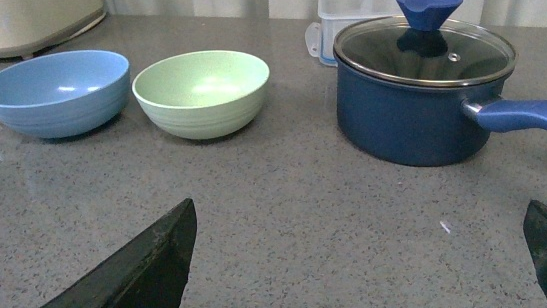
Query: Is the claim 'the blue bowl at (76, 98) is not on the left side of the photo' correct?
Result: No
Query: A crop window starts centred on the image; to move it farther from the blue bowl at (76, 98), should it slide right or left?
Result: Right
